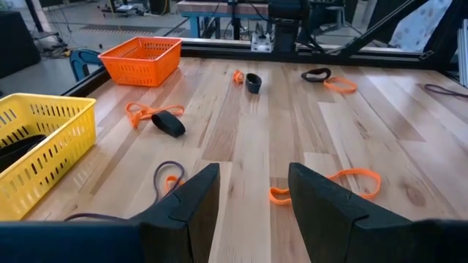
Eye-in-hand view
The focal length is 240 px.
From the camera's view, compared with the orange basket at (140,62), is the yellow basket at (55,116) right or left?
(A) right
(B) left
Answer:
B
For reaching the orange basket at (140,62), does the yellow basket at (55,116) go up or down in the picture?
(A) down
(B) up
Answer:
B
